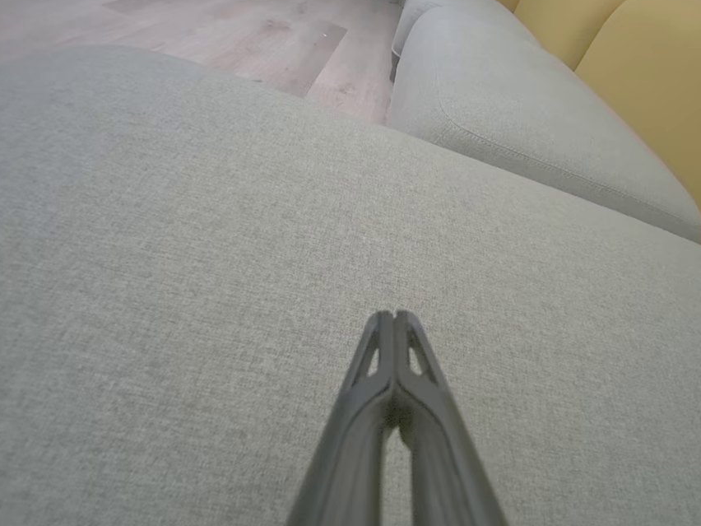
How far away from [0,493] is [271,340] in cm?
9.7

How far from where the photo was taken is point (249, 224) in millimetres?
227

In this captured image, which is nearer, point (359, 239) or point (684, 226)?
point (359, 239)

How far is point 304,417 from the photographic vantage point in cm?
15.6

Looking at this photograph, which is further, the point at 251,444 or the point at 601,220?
the point at 601,220

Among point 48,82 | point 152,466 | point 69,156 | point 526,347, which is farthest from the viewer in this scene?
point 48,82

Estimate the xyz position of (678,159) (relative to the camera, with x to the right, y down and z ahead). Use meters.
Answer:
(0.725, -0.233, 0.819)

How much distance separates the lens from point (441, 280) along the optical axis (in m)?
0.23

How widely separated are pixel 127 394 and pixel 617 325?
10.76 inches

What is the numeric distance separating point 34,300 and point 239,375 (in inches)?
3.37

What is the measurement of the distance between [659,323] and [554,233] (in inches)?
4.02

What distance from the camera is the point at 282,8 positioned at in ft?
6.87

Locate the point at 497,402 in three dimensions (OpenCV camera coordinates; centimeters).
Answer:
(6.9, 6.6, 18.0)

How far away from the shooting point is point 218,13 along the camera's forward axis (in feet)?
5.66

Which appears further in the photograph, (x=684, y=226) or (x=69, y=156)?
(x=684, y=226)

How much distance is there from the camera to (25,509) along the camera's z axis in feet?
0.39

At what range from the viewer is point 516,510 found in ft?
0.49

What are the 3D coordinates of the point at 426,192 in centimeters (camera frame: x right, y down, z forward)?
(5.8, -5.4, 30.6)

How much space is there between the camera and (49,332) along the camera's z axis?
0.520ft

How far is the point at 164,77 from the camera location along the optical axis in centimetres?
34.9

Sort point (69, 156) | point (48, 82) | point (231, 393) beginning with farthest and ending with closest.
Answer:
point (48, 82) > point (69, 156) > point (231, 393)

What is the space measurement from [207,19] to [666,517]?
6.314 ft

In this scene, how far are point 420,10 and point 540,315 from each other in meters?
1.69
